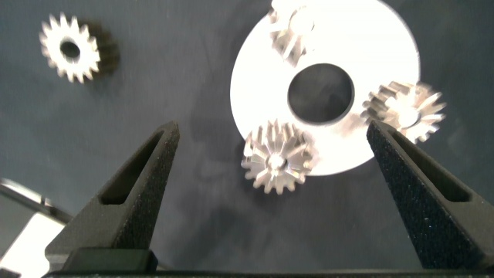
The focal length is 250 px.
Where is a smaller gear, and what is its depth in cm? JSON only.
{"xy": [71, 47], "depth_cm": 19.2}
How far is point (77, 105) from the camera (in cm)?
21.6
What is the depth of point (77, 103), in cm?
21.6
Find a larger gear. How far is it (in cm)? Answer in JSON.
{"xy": [275, 157], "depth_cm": 17.7}
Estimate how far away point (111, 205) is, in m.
0.075
